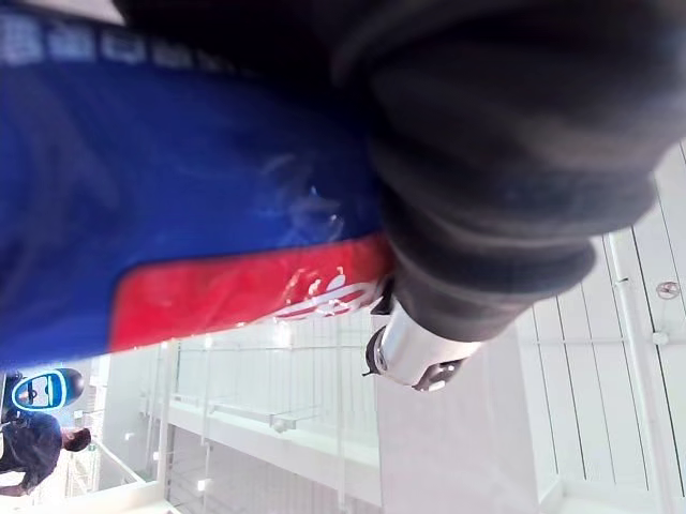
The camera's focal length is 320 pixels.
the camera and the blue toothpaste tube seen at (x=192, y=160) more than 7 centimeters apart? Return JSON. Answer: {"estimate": false}
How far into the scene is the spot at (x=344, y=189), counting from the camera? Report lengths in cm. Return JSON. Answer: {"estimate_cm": 6.9}
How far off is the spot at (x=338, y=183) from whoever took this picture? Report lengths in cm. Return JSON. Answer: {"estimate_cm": 6.8}
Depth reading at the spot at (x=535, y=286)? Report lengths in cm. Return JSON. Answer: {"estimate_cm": 6.5}
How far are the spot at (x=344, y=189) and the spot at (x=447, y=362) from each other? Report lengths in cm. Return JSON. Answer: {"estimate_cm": 9.0}
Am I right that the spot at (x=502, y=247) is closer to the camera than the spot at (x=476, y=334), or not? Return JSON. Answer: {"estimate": true}
